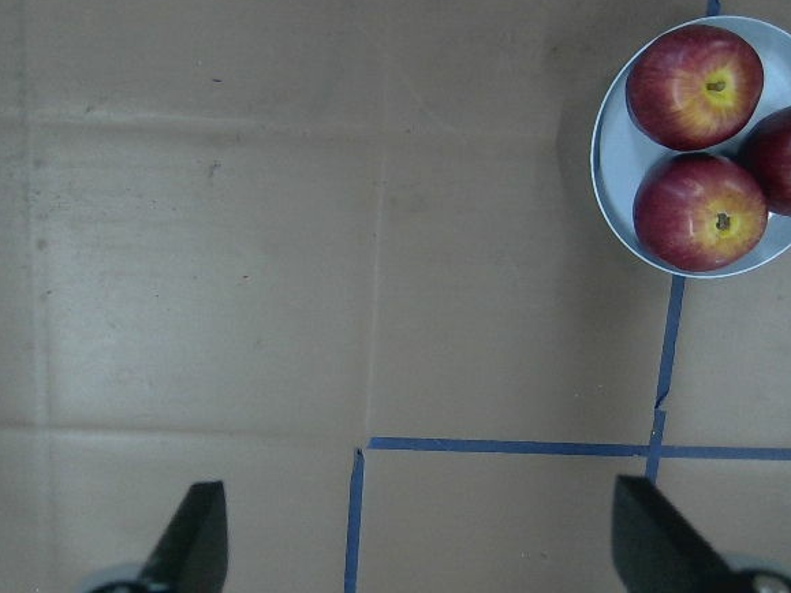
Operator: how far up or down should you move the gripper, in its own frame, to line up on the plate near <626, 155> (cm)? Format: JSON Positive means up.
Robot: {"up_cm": 11.0}
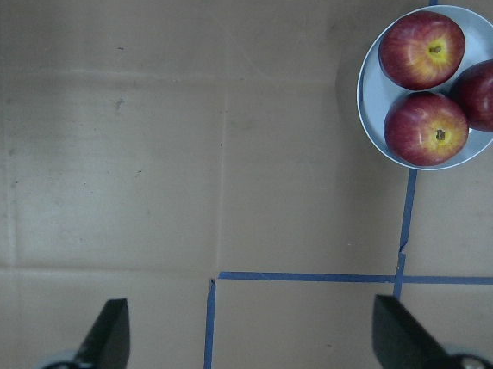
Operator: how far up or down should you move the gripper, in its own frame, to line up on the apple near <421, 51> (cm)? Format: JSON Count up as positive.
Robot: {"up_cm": 14.6}
